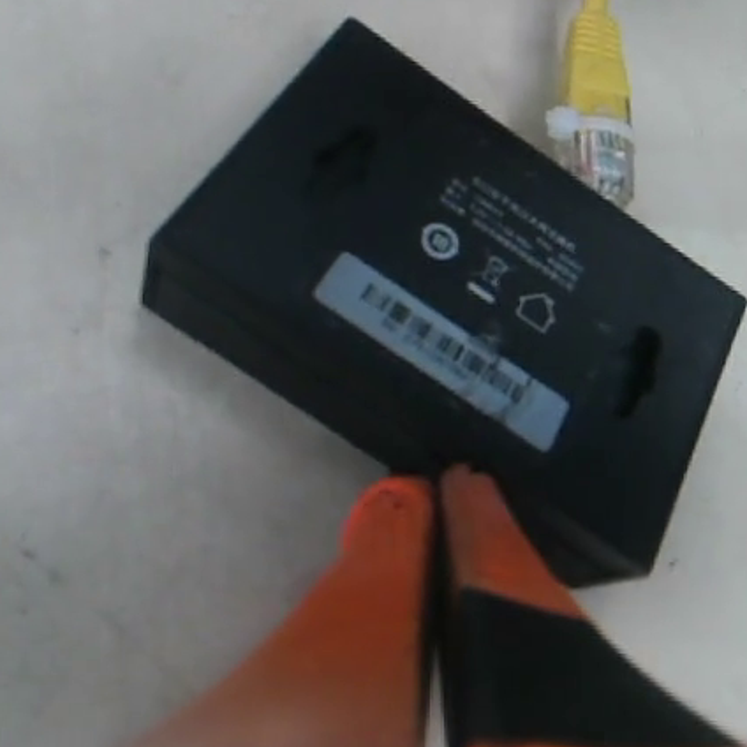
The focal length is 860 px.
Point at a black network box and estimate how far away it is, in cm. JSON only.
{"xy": [383, 256], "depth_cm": 11.7}
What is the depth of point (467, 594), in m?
0.085
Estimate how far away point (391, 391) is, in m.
0.112
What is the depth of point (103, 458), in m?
0.121
